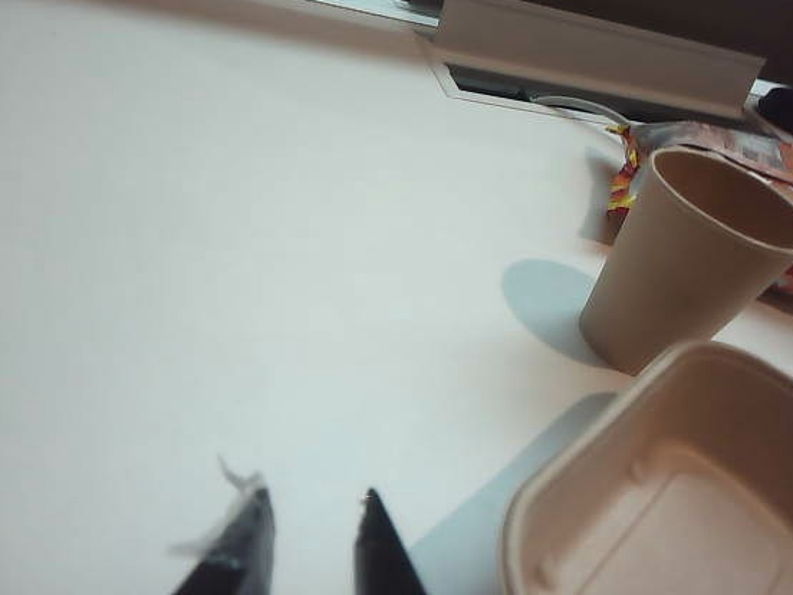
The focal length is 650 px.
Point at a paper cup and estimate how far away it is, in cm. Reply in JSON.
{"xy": [708, 234], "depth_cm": 27.5}
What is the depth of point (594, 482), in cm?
23.8
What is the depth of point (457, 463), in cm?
25.2
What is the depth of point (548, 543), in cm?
22.7
